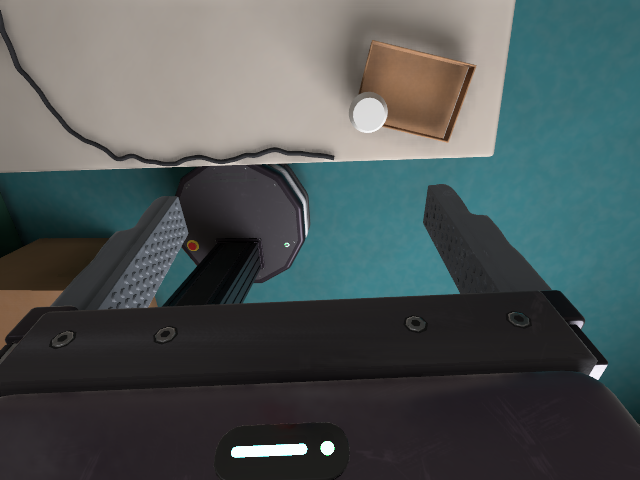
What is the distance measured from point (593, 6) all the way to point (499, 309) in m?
1.61

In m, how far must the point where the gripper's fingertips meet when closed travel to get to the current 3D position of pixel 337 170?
1.34

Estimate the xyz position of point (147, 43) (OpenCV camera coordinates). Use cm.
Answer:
(-32.7, -37.2, 66.9)

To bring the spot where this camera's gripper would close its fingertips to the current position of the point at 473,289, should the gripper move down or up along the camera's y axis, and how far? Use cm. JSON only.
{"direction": "down", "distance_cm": 3.0}

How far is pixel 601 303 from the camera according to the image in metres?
1.61

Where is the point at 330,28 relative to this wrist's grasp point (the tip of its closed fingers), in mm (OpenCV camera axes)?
(26, -364, 468)

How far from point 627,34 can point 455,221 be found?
1.61 m

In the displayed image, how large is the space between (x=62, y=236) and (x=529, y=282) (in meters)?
2.10

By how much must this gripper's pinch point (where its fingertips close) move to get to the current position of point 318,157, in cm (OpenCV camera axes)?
(0.4, -15.3, 55.4)

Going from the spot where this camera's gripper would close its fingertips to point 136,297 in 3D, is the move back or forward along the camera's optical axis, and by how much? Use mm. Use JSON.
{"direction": "back", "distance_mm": 46}

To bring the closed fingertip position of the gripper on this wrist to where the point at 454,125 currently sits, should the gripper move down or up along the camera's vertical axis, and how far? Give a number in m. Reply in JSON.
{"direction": "up", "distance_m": 0.190}

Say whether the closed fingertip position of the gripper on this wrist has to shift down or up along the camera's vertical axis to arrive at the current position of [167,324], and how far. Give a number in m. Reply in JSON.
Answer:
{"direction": "down", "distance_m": 0.032}

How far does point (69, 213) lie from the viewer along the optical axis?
5.512ft

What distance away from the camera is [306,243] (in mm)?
1626

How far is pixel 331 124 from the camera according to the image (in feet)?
2.29

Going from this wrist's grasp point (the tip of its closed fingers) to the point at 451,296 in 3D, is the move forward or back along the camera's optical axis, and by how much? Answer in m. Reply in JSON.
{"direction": "back", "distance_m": 0.086}

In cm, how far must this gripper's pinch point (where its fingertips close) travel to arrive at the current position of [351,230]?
142.4

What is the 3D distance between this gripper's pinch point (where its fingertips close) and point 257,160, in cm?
60.9

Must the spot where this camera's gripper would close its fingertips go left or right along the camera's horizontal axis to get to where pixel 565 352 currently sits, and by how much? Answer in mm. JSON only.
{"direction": "right", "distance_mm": 52}

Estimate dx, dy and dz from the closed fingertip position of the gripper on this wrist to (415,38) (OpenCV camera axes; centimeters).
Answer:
(17.6, -34.2, 46.2)
